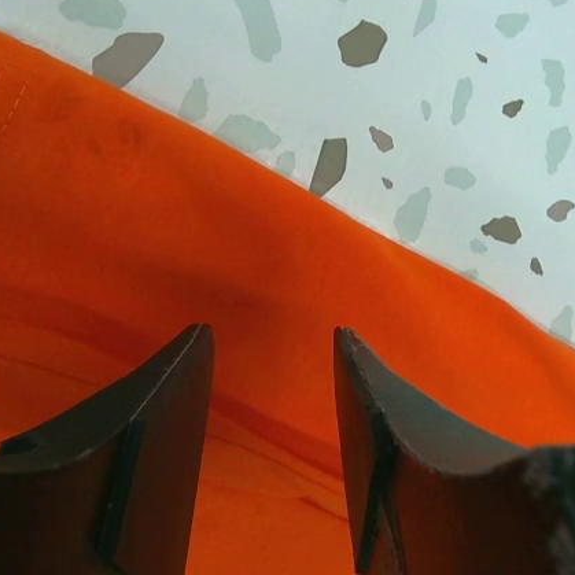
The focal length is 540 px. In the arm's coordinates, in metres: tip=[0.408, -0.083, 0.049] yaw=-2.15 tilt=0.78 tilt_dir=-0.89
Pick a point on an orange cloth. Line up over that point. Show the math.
Orange cloth: at (59, 224)
Where the gripper would land: (248, 315)
Error right in the picture ≈ -0.056 m
Error up in the picture ≈ 0.031 m
Picture right, in the arm's axes = (cos(yaw), sin(yaw)) = (cos(-2.15), sin(-2.15)) = (-0.547, -0.837)
Picture up, in the arm's axes = (-sin(yaw), cos(yaw)) = (0.837, -0.547)
Move = error right × picture right + error up × picture up = -0.056 × (-0.547, -0.837) + 0.031 × (0.837, -0.547) = (0.057, 0.030) m
New position = tip + move = (0.408, -0.083) + (0.057, 0.030) = (0.465, -0.053) m
Length of the move = √(0.057² + 0.030²) = 0.064 m
Lined up already (within 0.02 m)? 0.064 ≥ 0.02, so no
